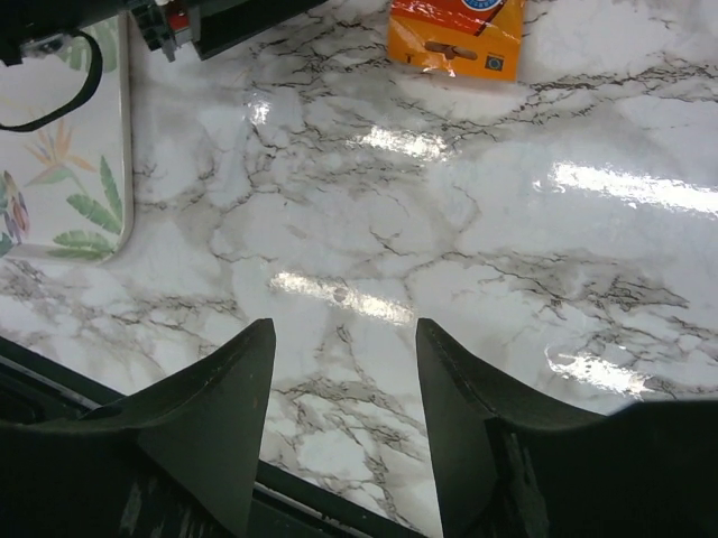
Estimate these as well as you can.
[request] If I'm looking through this camera, how far away is the point at [568, 430]?
[reply] 4.2 cm
[request] How far into the scene is the point at [198, 156], counting from the camera?
[reply] 32.2 cm
[request] In terms of distance from the camera, does the point at [129, 39] exceed the point at [427, 349]?
[reply] Yes
[request] Which one is less deep in the scene, the point at [24, 349] or the point at [137, 279]?
[reply] The point at [137, 279]
[request] Tell me the distance from the viewpoint to the point at [247, 262].
[reply] 32.2 cm
[request] how far away is the point at [247, 262] from the point at [198, 156]
[reply] 8.6 cm
